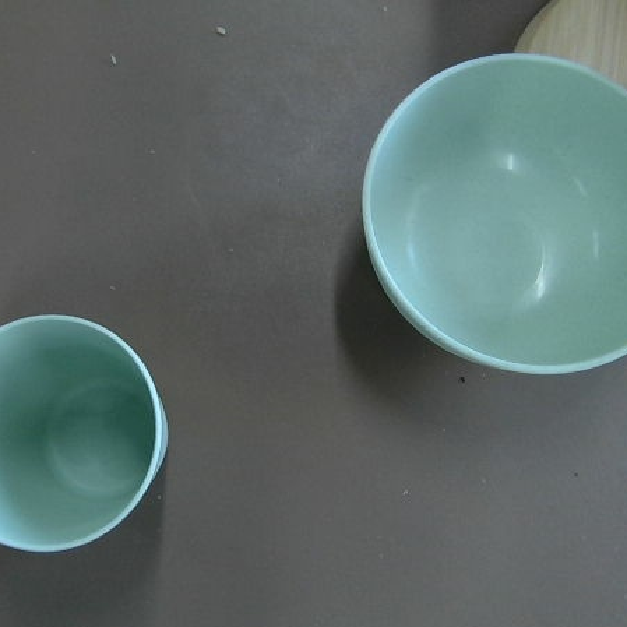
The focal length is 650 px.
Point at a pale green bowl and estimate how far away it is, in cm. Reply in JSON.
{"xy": [532, 217], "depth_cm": 30.7}
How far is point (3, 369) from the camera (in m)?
0.24
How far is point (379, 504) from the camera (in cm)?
29.1
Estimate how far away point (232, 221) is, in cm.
31.4
